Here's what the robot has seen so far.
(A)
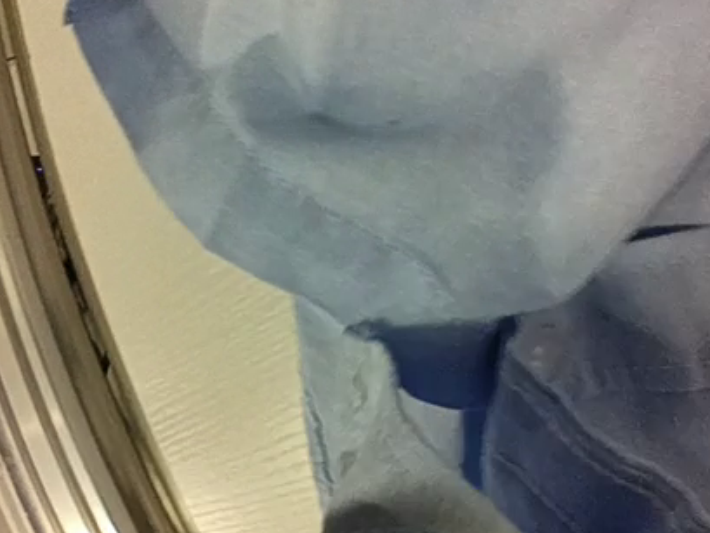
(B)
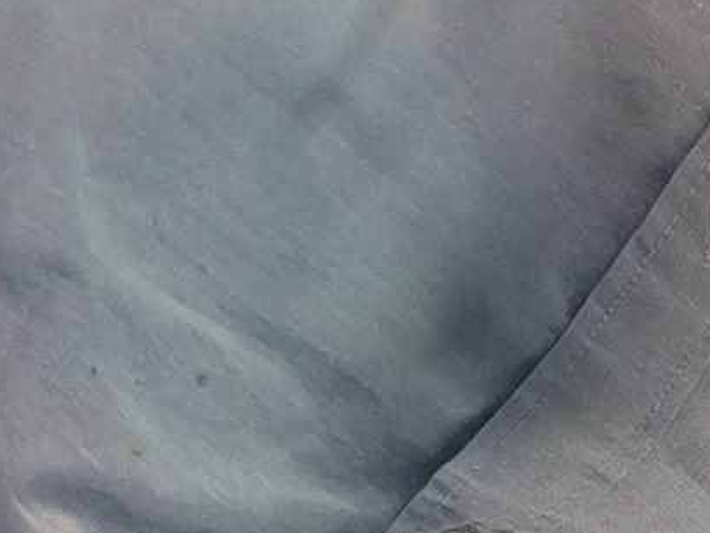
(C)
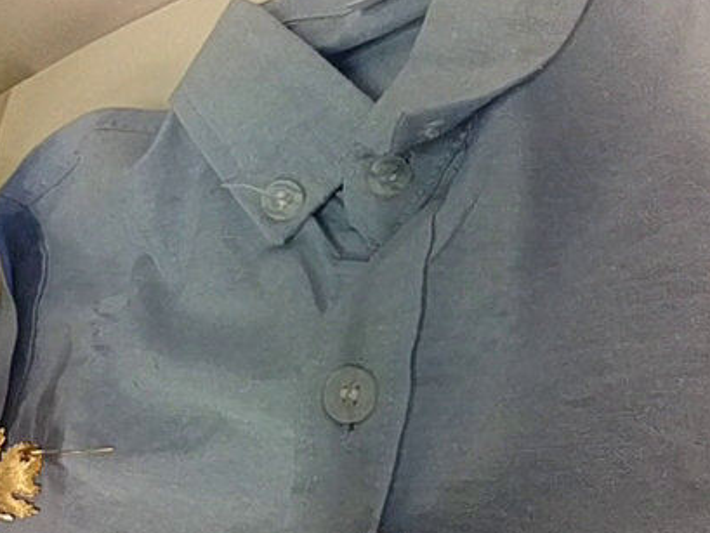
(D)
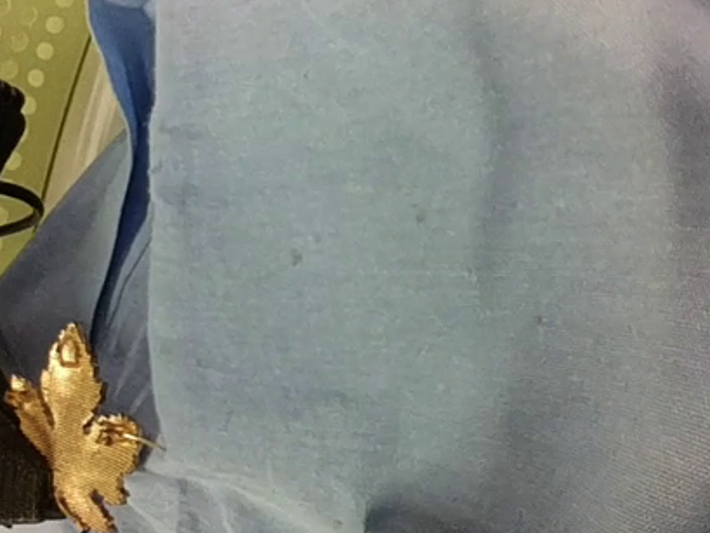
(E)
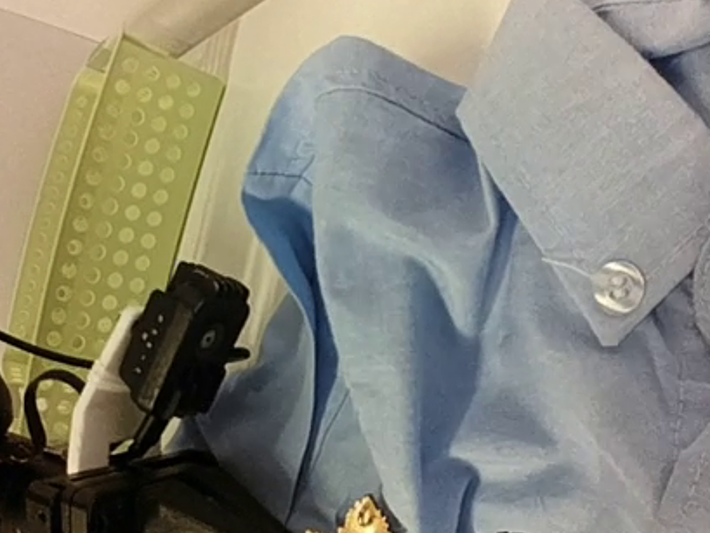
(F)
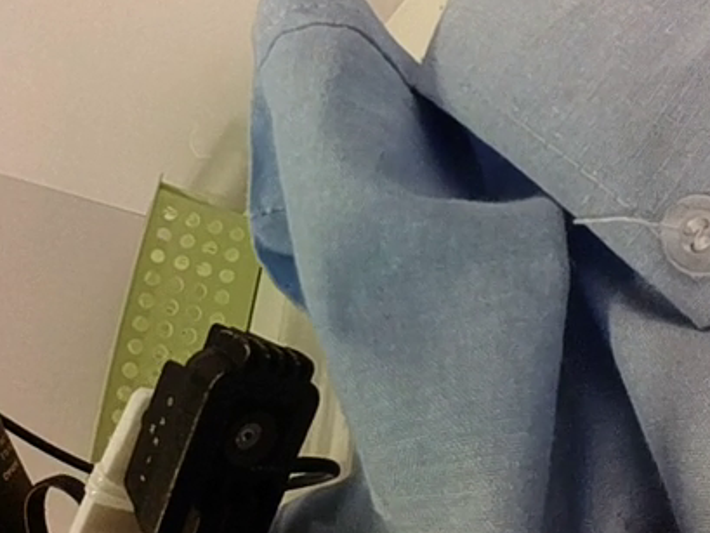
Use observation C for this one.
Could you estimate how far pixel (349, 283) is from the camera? ~16.7 cm
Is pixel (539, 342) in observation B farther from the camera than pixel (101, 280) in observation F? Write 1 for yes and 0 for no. 0
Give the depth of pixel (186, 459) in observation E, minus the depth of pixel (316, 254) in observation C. 5.6 cm
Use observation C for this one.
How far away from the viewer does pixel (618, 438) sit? ~11.8 cm
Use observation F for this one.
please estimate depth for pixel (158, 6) ~33.4 cm
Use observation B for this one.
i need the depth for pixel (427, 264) ~11.5 cm
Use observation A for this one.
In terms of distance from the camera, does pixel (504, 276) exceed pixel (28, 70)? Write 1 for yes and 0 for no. 0
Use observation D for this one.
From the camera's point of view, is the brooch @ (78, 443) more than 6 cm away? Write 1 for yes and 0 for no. 1
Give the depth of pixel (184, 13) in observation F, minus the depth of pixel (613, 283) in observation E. 21.4 cm
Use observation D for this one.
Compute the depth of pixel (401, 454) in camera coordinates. ~8.7 cm
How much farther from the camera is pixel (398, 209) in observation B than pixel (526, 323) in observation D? 3.9 cm
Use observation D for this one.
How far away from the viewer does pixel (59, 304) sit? ~17.4 cm
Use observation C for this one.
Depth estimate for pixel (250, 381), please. ~17.0 cm
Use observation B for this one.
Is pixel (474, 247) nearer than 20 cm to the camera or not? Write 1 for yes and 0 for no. 1
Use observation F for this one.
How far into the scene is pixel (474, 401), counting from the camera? ~8.4 cm
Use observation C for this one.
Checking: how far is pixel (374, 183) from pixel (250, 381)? ~6.7 cm
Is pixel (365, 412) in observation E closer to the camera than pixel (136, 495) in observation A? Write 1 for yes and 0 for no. 1
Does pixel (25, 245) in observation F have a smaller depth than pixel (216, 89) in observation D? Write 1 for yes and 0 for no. 0
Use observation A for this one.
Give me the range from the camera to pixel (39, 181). ~23.0 cm
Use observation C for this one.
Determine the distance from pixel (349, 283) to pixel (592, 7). ~10.9 cm
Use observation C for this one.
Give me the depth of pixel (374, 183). ~16.9 cm
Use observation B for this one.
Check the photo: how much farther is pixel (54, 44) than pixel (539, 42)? ~2.5 cm
